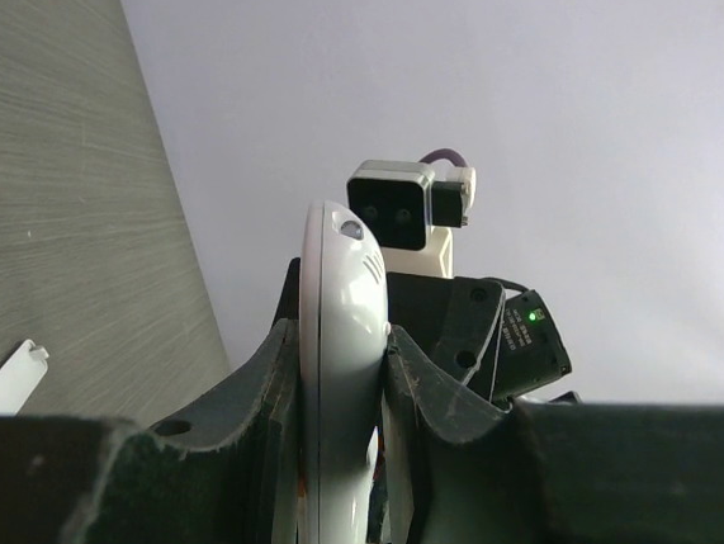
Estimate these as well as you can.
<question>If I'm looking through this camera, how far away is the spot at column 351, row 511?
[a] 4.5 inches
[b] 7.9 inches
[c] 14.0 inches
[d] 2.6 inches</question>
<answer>a</answer>
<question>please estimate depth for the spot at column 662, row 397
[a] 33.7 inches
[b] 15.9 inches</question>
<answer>a</answer>
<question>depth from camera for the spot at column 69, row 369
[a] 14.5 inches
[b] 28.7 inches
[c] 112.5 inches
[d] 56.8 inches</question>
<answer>a</answer>
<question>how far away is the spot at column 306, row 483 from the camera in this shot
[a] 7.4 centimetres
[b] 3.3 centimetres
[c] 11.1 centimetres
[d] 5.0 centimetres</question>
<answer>c</answer>
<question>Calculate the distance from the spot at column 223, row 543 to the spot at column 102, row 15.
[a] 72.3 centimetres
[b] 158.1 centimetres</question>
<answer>a</answer>
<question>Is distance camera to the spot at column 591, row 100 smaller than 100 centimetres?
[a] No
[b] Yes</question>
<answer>b</answer>
